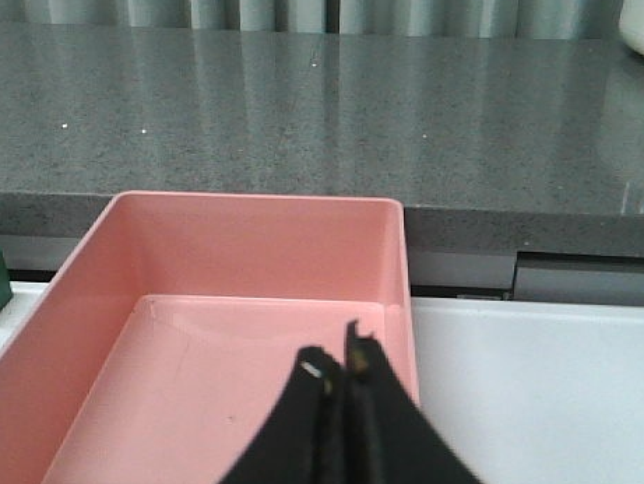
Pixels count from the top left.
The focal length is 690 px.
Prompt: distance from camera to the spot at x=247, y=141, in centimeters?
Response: 71.0 centimeters.

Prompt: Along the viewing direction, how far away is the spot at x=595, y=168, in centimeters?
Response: 66.0 centimeters.

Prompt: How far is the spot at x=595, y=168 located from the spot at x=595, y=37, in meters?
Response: 0.580 meters.

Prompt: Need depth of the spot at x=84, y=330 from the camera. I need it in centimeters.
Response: 50.4 centimeters.

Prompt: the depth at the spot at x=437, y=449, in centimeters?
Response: 8.2 centimeters.

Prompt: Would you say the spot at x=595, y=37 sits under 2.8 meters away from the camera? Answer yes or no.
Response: Yes.

